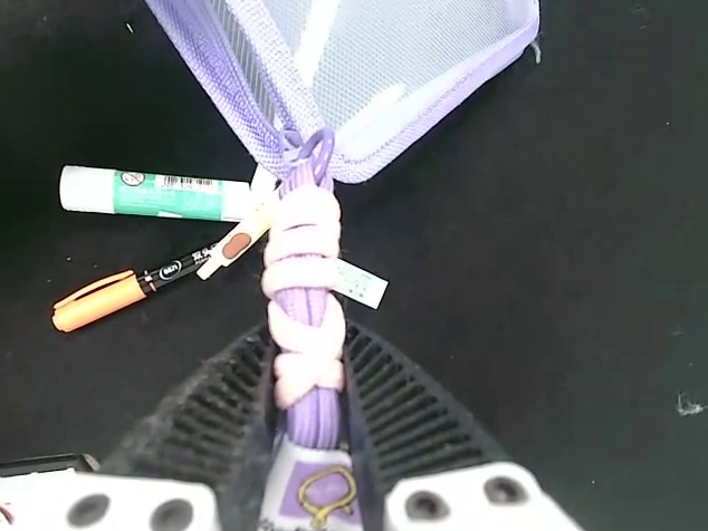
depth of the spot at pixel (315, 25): 242 mm.
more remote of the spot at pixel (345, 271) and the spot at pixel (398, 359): The spot at pixel (345, 271).
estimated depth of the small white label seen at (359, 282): 266 mm.
